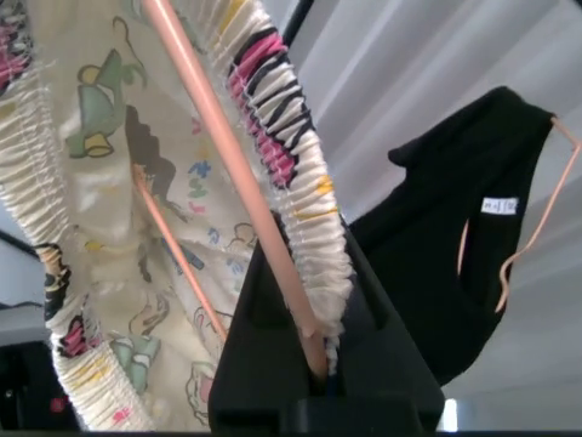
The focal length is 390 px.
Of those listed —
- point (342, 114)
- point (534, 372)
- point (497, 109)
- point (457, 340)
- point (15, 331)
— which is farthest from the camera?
point (342, 114)

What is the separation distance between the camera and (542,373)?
107.2 centimetres

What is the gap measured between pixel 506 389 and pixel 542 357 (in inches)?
6.89

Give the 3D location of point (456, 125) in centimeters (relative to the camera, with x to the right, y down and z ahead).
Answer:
(24.5, -13.8, 59.8)

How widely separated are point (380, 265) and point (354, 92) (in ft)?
3.066

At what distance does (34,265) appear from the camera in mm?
1046

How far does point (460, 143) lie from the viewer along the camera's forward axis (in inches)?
22.48

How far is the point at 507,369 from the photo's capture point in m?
1.153

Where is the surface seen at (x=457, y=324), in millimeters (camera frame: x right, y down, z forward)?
(170, 109, 411)

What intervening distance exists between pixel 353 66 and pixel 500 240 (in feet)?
3.495

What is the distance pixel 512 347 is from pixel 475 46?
2.674ft

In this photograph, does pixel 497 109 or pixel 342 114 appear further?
pixel 342 114

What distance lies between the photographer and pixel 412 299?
0.478m

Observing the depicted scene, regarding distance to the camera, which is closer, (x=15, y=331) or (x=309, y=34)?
(x=15, y=331)

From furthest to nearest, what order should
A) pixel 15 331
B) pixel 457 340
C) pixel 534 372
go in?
pixel 534 372
pixel 15 331
pixel 457 340

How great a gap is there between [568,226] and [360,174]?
2.164 ft

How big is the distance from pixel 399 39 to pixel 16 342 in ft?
4.135

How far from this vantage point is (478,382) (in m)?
1.247

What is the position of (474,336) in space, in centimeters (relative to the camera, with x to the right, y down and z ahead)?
(18.1, 11.7, 39.8)

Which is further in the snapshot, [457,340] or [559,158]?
[559,158]

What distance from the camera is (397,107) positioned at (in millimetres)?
1238

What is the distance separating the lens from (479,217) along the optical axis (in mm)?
444

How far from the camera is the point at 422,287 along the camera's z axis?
47.4 centimetres
